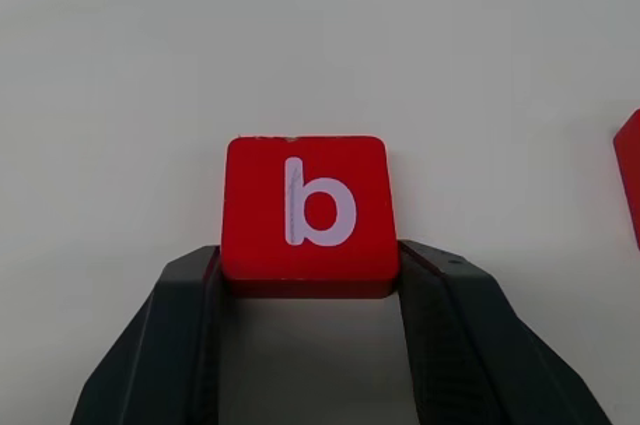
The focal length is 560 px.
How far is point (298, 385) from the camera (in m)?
0.100
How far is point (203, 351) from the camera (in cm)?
6.7
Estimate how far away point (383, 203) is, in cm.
9.6
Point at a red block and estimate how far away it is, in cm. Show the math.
Pixel: (308, 217)
Opposite edges: (223, 217), (392, 217)
Apparent size = 392 - 223 = 169 px
Real size ≈ 2.9 cm
Distance = focal length * real size / apparent size = 560 * 2.9 / 169 = 9.6 cm
